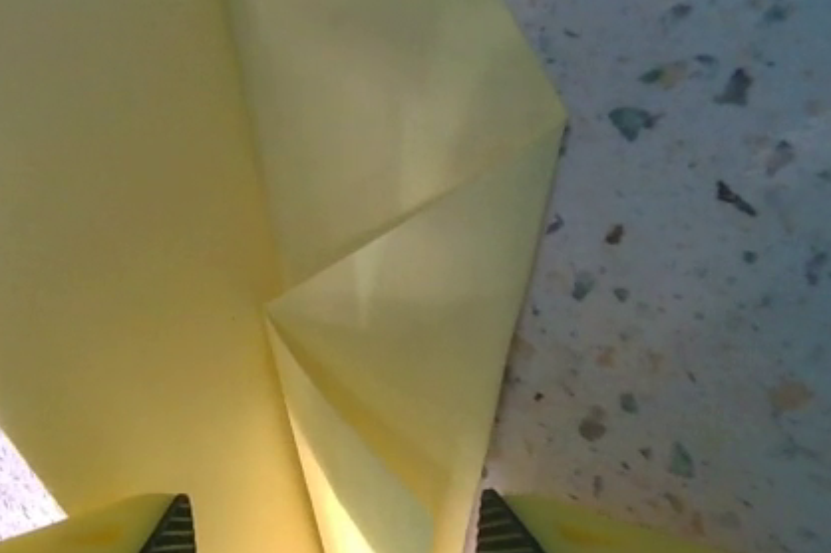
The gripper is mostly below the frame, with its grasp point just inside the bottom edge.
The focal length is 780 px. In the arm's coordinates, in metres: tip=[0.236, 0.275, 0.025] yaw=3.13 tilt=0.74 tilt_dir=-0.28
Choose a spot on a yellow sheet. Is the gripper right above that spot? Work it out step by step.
Yellow sheet: pixel (138, 54)
Going straight down, the gripper lands at: (414, 475)
Error right in the picture ≈ -0.032 m
Error up in the picture ≈ 0.055 m
Picture right, in the arm's axes = (cos(yaw), sin(yaw)) = (cos(3.13), sin(3.13)) = (-1.000, 0.012)
Picture up, in the arm's axes = (-sin(yaw), cos(yaw)) = (-0.012, -1.000)
Move = error right × picture right + error up × picture up = -0.032 × (-1.000, 0.012) + 0.055 × (-0.012, -1.000) = (0.031, -0.055) m
New position = tip + move = (0.236, 0.275) + (0.031, -0.055) = (0.267, 0.220) m
Length of the move = √(0.031² + (-0.055)²) = 0.063 m
Lined up (within 0.02 m)? 0.063 ≥ 0.02, so no
